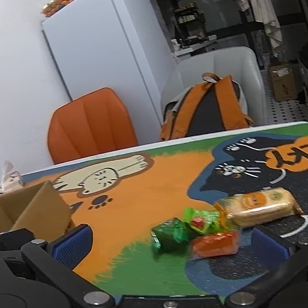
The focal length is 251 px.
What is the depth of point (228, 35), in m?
2.821
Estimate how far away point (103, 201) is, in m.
0.473
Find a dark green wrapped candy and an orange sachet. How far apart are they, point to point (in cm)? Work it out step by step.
Dark green wrapped candy: pixel (170, 236), depth ≈ 28.1 cm
Orange sachet: pixel (214, 246), depth ≈ 25.6 cm
Offset across the image ≈ 4.9 cm
Depth offset = 28.1 - 25.6 = 2.5 cm
Distance = √(offset across the image² + depth offset²) = √(4.9² + 2.5²) = 5.5 cm
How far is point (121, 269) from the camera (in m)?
0.297
